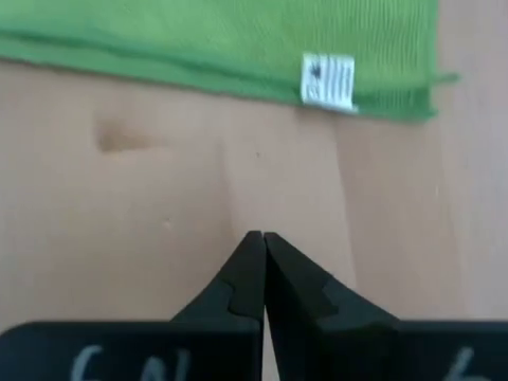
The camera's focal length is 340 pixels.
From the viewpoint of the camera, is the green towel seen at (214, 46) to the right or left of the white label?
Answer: left
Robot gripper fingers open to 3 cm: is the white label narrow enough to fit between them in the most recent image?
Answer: yes
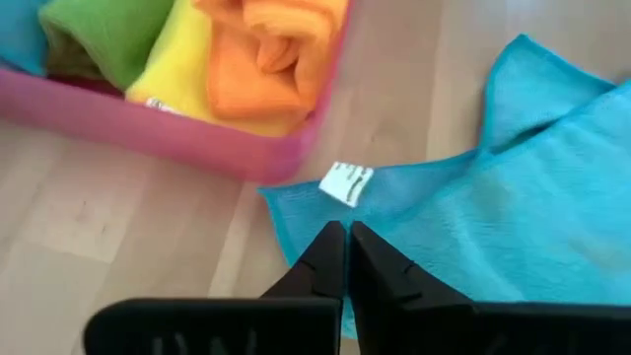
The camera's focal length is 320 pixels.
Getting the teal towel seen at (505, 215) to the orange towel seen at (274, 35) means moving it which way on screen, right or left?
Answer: left
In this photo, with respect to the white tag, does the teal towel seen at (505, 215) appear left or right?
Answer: right
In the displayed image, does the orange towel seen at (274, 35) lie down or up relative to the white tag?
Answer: up
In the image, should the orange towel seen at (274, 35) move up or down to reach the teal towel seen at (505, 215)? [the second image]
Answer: down
